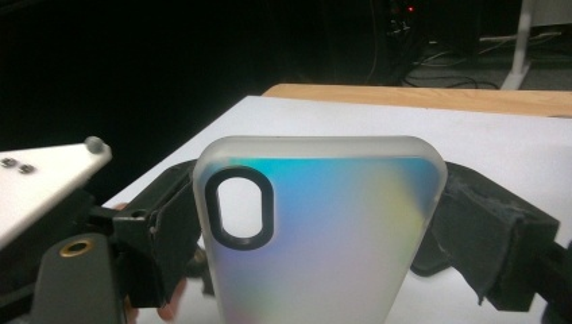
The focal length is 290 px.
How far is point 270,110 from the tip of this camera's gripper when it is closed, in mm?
487

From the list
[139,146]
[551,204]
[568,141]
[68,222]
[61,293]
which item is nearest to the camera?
[61,293]

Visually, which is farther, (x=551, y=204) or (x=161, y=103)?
(x=161, y=103)

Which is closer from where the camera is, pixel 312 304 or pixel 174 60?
pixel 312 304

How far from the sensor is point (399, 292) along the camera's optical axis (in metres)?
0.241

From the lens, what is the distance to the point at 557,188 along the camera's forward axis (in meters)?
0.269

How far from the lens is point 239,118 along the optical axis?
0.602 m

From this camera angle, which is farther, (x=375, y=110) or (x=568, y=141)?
(x=375, y=110)

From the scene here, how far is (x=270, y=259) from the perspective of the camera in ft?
0.275

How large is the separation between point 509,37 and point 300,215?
2.260m

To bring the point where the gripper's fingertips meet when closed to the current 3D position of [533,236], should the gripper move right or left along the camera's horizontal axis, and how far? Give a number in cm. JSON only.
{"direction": "right", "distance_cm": 4.5}

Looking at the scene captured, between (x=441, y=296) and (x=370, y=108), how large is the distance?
313 mm

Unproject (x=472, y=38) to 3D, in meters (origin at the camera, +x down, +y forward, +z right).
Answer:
(-0.621, 1.471, 0.948)

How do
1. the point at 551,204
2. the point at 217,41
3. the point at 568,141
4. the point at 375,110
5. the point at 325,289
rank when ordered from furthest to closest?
the point at 217,41 → the point at 375,110 → the point at 568,141 → the point at 551,204 → the point at 325,289

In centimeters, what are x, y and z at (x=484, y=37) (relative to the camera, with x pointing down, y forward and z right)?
(-76.5, 179.2, 122.9)

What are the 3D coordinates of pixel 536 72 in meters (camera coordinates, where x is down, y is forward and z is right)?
(-0.447, 1.462, 1.259)

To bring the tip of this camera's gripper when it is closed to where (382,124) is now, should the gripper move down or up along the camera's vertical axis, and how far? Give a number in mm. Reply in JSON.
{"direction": "up", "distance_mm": 60}

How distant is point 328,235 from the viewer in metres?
0.080

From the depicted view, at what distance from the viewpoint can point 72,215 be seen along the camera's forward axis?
14.9 cm

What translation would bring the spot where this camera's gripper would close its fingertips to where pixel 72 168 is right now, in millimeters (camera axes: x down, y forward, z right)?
(-4, 11, -99)

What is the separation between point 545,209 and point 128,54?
111.4cm

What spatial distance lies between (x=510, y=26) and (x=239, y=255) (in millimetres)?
2236

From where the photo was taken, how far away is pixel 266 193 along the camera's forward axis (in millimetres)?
72

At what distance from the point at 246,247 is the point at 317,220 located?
0.021m

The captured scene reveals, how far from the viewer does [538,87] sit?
1373 mm

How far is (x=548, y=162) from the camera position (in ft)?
0.962
